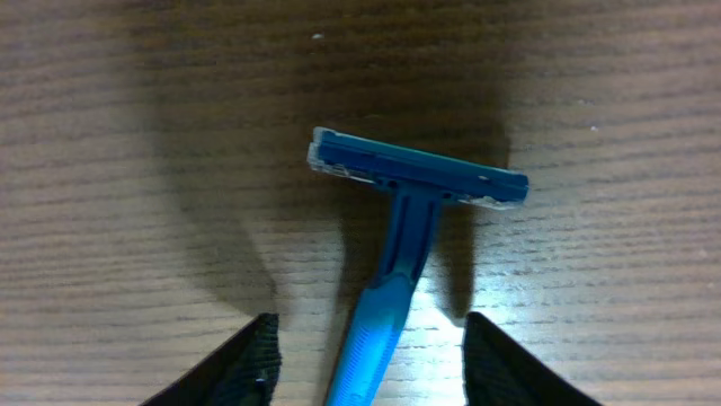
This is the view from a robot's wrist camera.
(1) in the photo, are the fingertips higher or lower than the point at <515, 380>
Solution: higher
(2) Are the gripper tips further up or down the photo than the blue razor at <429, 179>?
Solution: down
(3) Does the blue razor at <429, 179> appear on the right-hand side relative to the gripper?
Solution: yes
